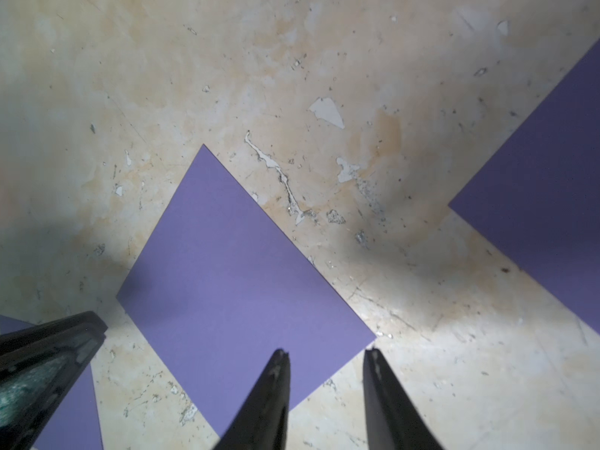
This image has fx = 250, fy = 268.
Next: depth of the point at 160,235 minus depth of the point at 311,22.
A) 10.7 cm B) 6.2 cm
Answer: B
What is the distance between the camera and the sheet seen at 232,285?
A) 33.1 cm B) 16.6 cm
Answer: B
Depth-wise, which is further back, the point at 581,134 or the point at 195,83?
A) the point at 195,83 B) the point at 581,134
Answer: A
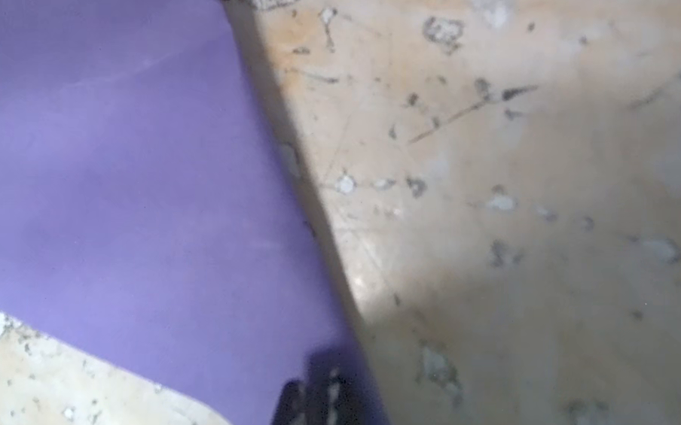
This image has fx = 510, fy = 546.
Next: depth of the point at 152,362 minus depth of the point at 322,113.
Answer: 2.1 cm
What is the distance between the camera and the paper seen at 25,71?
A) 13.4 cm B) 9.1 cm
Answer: B
